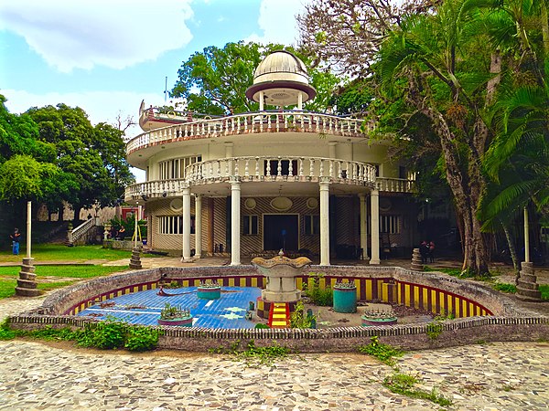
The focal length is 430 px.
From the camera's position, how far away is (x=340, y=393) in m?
5.76

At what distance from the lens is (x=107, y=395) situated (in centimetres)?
569

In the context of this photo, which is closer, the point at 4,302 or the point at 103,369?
the point at 103,369

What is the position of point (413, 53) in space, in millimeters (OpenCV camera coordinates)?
(4682, -5146, 14531)

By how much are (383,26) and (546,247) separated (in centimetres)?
1468

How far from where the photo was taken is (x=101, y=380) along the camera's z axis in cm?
621

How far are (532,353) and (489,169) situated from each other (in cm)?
588

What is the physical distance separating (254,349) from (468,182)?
13309 mm

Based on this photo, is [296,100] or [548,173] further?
[296,100]

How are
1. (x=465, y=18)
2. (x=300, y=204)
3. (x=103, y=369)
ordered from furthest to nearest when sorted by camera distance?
(x=300, y=204), (x=465, y=18), (x=103, y=369)

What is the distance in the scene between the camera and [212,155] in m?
24.5

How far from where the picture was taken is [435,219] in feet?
96.5

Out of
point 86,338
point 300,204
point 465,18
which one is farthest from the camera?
point 300,204

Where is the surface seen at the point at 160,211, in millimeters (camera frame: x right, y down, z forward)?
(-7427, 388, 28047)

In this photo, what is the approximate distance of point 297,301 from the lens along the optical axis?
41.2 ft

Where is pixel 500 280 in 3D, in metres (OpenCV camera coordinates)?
(8.14, 2.73, 15.53)

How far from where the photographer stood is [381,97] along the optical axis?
2019 centimetres

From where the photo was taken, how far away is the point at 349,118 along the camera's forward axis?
23.6 metres

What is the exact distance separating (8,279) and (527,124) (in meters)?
17.6

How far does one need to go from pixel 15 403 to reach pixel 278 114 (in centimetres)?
1886

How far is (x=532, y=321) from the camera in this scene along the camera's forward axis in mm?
8328

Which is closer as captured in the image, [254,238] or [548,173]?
[548,173]

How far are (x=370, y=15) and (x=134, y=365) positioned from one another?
821 inches
